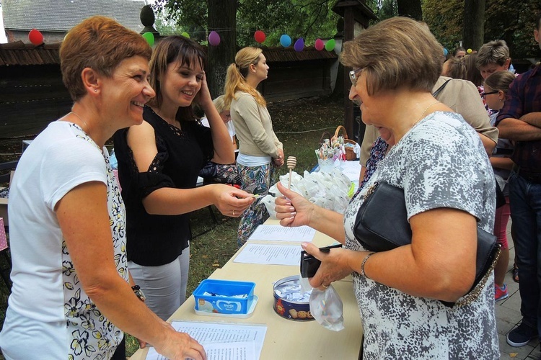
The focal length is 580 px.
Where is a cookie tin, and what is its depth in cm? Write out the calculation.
Pixel: (291, 299)
Edge pixels: (280, 279), (303, 320)
Span in pixels = sqrt((303 - 280)**2 + (320 - 279)**2) = 47 px
Actual span ~ 13.6 cm
Distance = focal length * actual span / span in pixels = 580 * 13.6 / 47 = 167.8 cm
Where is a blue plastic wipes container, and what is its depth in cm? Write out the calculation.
Pixel: (224, 297)
Edge pixels: (194, 297), (253, 296)
Span in pixels = sqrt((253 - 194)**2 + (297 - 296)**2) = 59 px
Actual span ~ 17.1 cm
Distance = focal length * actual span / span in pixels = 580 * 17.1 / 59 = 168.1 cm
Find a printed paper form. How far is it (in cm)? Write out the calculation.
Pixel: (270, 254)
Edge pixels: (237, 255), (300, 254)
Span in pixels = sqrt((300 - 237)**2 + (255 - 254)**2) = 63 px
Actual span ~ 22.6 cm
Distance = focal length * actual span / span in pixels = 580 * 22.6 / 63 = 208.1 cm
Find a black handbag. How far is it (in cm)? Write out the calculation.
Pixel: (397, 231)
Edge pixels: (359, 209), (493, 267)
Span in pixels = sqrt((493 - 359)**2 + (267 - 209)**2) = 146 px
Actual span ~ 31.5 cm
Distance = focal length * actual span / span in pixels = 580 * 31.5 / 146 = 125.1 cm
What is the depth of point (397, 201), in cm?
124.4
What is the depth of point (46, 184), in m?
1.226
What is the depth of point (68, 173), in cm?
121.9
